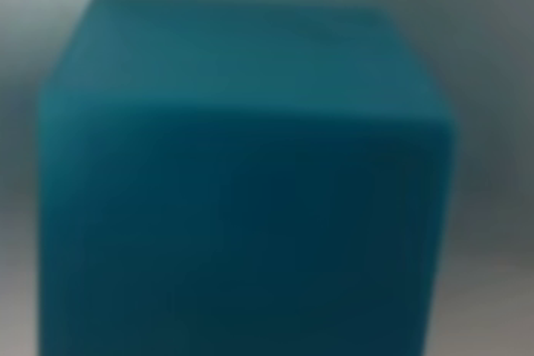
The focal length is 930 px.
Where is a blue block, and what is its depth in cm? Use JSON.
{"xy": [247, 158], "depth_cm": 9.5}
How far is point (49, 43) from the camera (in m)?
0.134
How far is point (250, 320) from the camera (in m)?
0.100
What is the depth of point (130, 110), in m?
0.094
